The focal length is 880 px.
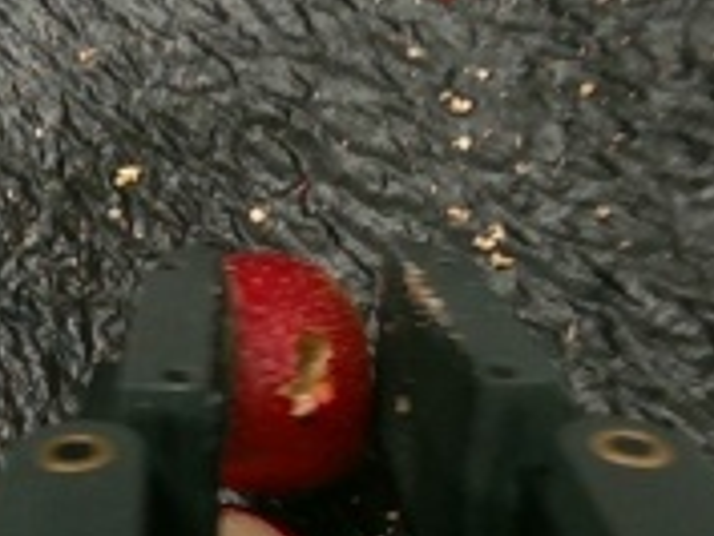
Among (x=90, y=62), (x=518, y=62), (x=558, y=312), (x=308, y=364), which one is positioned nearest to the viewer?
(x=308, y=364)

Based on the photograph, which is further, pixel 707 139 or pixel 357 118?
pixel 357 118

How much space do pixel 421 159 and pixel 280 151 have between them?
0.026 m

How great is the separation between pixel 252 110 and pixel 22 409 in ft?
0.214

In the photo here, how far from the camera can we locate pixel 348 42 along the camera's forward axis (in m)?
0.156

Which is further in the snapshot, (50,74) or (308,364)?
(50,74)

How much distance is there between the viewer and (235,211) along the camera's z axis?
0.147 meters

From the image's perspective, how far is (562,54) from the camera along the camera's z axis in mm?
137

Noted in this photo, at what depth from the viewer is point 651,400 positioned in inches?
4.18

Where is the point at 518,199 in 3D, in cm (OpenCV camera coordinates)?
(2.2, -1.0, 12.9)

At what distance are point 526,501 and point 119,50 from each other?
0.132 meters

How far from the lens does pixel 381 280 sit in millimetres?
108

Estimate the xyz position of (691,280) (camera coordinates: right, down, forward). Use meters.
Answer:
(0.040, 0.001, 0.111)

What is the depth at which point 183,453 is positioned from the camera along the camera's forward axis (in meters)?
0.070

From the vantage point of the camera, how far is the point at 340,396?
0.323 feet

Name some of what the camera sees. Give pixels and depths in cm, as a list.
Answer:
- black plate (695, 151): 11.9 cm

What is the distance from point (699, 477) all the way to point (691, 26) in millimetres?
81

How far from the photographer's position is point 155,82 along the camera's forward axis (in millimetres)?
167
